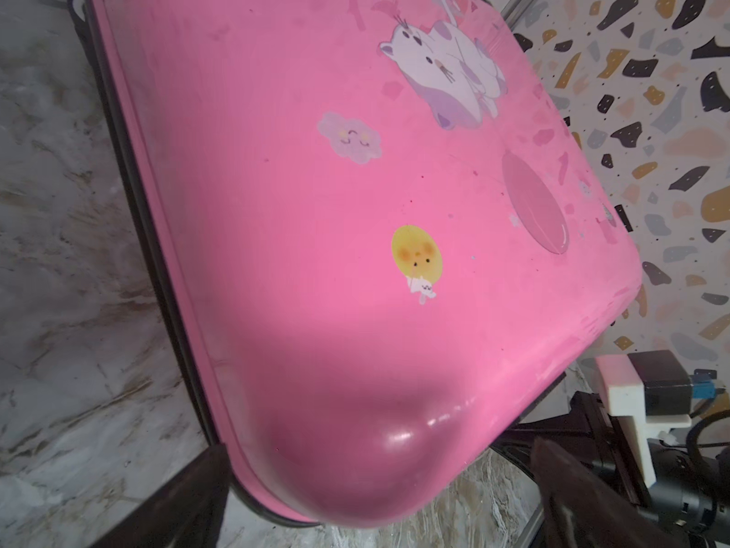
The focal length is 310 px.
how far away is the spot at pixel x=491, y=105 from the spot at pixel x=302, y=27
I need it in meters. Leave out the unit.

0.128

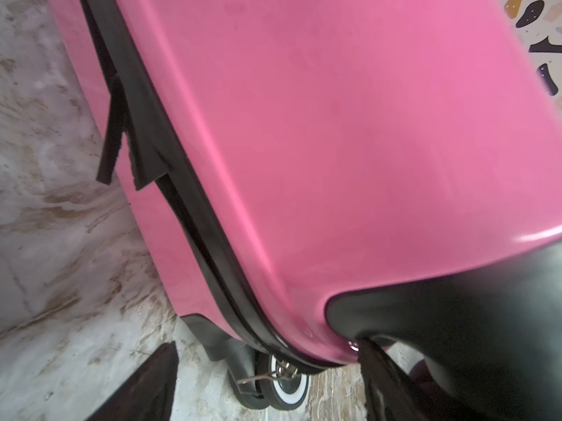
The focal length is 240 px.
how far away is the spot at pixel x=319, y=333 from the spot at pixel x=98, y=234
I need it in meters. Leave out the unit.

0.181

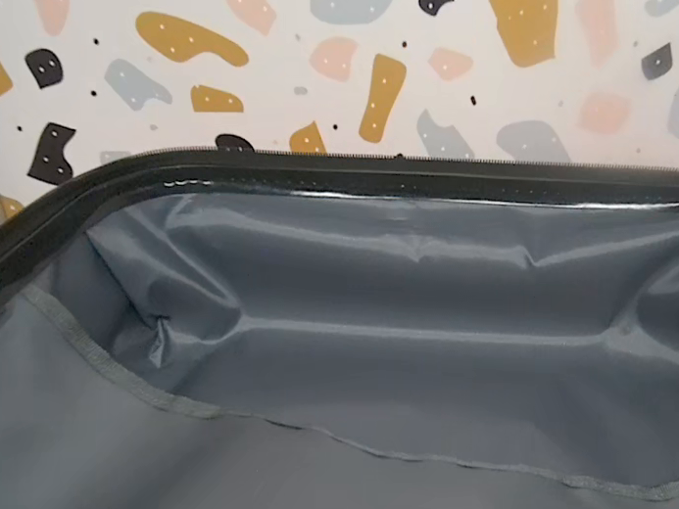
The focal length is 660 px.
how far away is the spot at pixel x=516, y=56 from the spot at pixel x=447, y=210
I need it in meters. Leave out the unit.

0.108

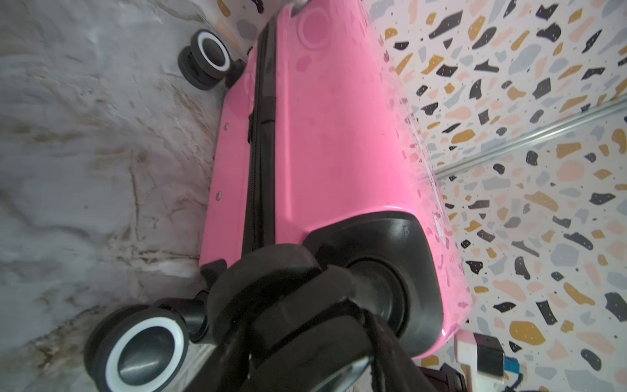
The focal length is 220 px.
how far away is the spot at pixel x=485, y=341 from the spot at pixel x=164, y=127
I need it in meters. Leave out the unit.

0.445

